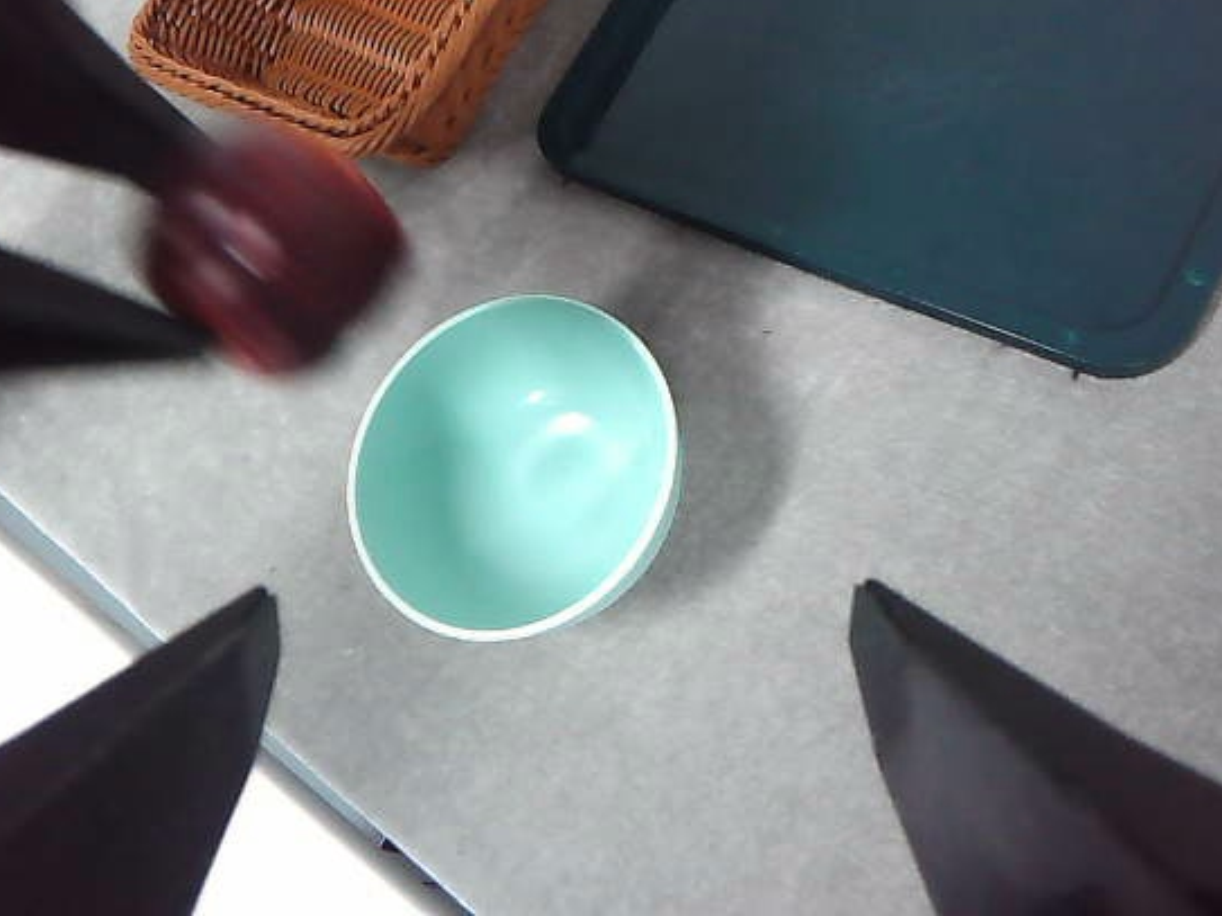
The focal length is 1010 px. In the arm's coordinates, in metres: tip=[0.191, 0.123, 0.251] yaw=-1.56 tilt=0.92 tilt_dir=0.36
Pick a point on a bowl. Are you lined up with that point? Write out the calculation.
Bowl: at (514, 469)
Where the gripper would land if lowered straight down: (868, 791)
Error right in the image ≈ -0.118 m
Error up in the image ≈ 0.116 m
Image right, in the arm's axes = (cos(yaw), sin(yaw)) = (cos(-1.56), sin(-1.56)) = (0.011, -1.000)
Image up, in the arm's axes = (-sin(yaw), cos(yaw)) = (1.000, 0.011)
Move = error right × image right + error up × image up = -0.118 × (0.011, -1.000) + 0.116 × (1.000, 0.011) = (0.115, 0.119) m
New position = tip + move = (0.191, 0.123) + (0.115, 0.119) = (0.306, 0.242) m
Length of the move = √(0.115² + 0.119²) = 0.165 m
Lined up (within 0.02 m)? 0.165 ≥ 0.02, so no
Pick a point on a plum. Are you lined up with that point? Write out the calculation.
Plum: at (271, 250)
Where the gripper would land if lowered straight down: (868, 791)
Error right in the image ≈ -0.072 m
Error up in the image ≈ 0.082 m
Image right, in the arm's axes = (cos(yaw), sin(yaw)) = (cos(-1.56), sin(-1.56)) = (0.011, -1.000)
Image up, in the arm's axes = (-sin(yaw), cos(yaw)) = (1.000, 0.011)
Move = error right × image right + error up × image up = -0.072 × (0.011, -1.000) + 0.082 × (1.000, 0.011) = (0.081, 0.073) m
New position = tip + move = (0.191, 0.123) + (0.081, 0.073) = (0.272, 0.196) m
Length of the move = √(0.081² + 0.073²) = 0.109 m
Lined up (within 0.02 m)? 0.109 ≥ 0.02, so no
